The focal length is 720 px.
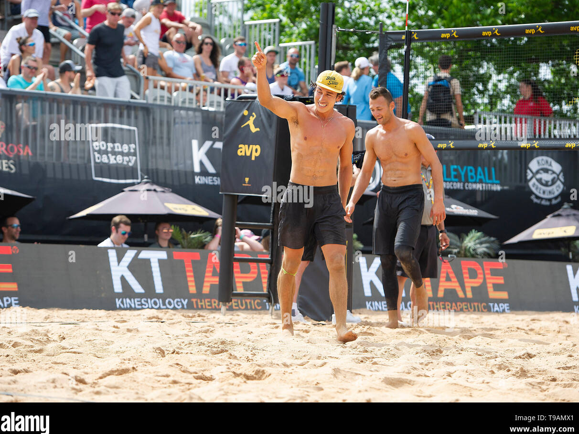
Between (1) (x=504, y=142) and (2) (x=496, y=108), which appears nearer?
(1) (x=504, y=142)

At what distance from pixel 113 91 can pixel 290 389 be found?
9.05 metres

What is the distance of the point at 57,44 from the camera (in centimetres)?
1383

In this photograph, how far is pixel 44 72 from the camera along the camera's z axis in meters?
11.3

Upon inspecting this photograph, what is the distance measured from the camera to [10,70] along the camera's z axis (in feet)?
38.0

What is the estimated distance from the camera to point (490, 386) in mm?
4206

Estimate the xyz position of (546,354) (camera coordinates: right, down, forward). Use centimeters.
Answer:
(200, 107, 560)

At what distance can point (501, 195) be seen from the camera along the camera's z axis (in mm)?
14410

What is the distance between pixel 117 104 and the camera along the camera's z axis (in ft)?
36.4

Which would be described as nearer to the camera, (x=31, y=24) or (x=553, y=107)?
(x=553, y=107)

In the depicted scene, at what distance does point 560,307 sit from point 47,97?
27.4 feet

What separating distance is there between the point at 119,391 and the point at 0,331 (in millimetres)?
2927

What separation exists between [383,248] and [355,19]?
23529mm

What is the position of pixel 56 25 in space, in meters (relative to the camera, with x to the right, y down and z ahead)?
(-4.47, -3.68, 13.81)

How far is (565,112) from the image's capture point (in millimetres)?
8924

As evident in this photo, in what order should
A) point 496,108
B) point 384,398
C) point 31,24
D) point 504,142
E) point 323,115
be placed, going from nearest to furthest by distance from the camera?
1. point 384,398
2. point 323,115
3. point 504,142
4. point 496,108
5. point 31,24

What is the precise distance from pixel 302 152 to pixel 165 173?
5750 mm

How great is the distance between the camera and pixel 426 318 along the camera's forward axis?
8.84 meters

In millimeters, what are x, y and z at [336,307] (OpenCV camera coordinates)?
(391, 755, 5985)

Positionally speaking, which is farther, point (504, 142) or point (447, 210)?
point (447, 210)

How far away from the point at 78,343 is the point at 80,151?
5837 millimetres

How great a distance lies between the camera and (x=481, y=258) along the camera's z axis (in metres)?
13.1

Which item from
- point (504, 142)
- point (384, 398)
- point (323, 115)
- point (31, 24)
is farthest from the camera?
point (31, 24)
